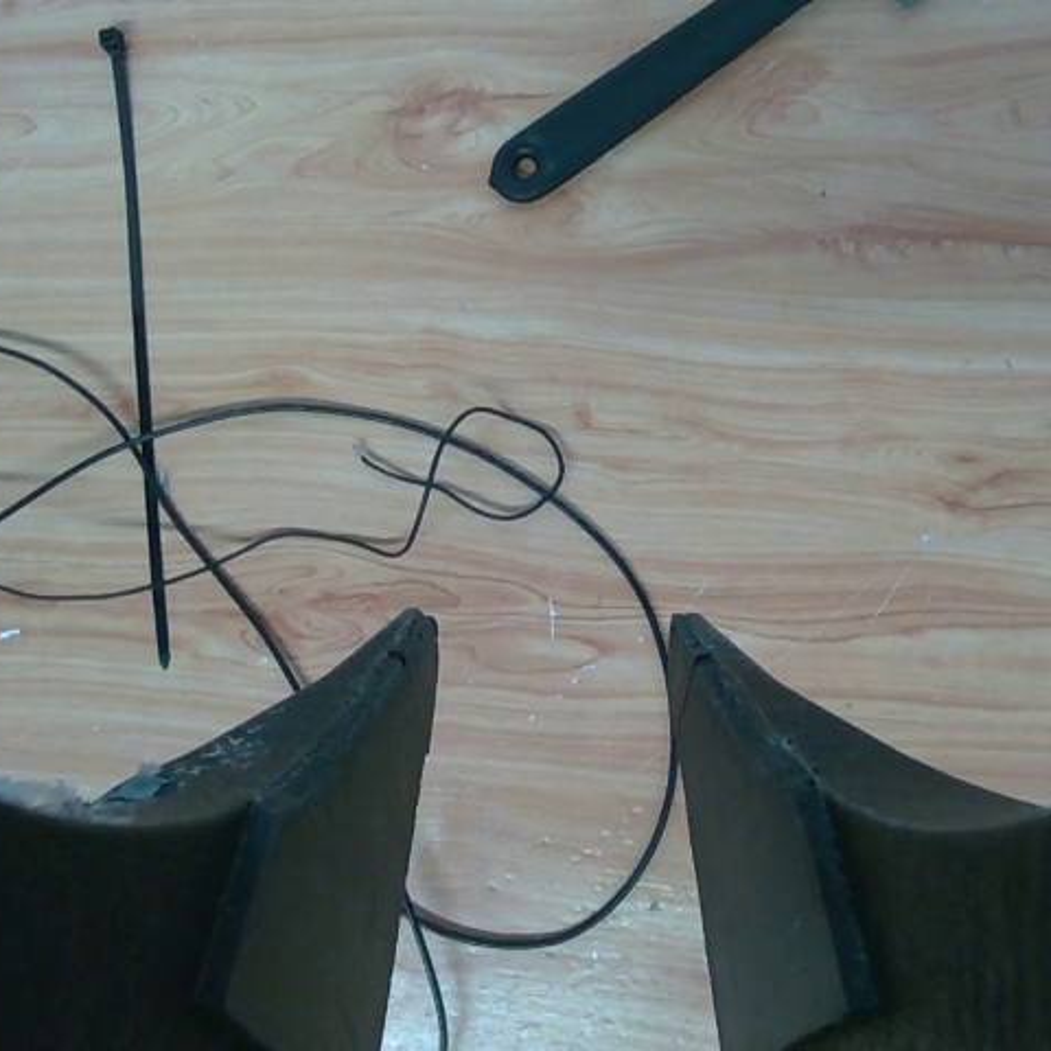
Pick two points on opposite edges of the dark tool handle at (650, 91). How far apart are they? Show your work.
Real size ≈ 2.2 cm
Endpoints: (628, 60), (663, 110)
Size in the image = √((663 − 628)² + (110 − 60)²) = 61 px
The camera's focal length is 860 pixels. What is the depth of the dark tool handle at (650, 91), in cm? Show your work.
Depth = focal length × real size ÷ size in the image = 860 × 2.2 ÷ 61 = 31.0 cm
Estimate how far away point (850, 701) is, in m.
0.28
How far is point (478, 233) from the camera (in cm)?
30.5
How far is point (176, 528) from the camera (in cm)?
31.9
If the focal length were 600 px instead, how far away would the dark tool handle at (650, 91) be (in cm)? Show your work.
Depth = focal length × real size ÷ size in the image = 600 × 2.2 ÷ 61 = 21.6 cm
